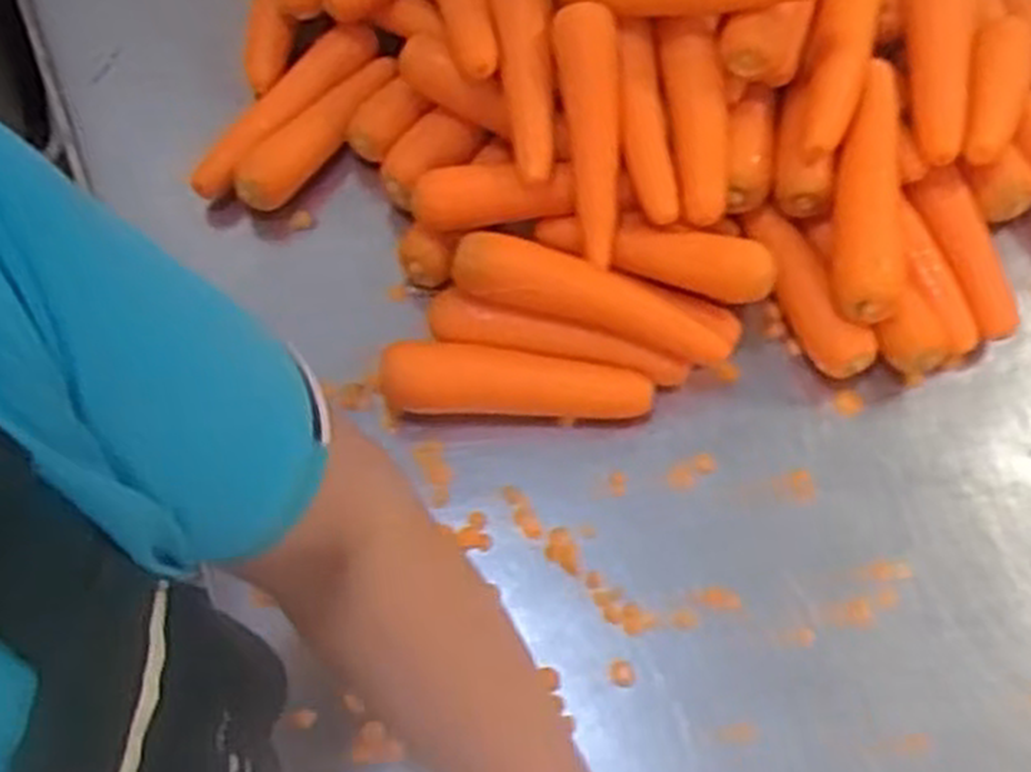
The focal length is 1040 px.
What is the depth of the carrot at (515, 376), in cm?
68.1
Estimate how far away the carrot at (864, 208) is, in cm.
69.6
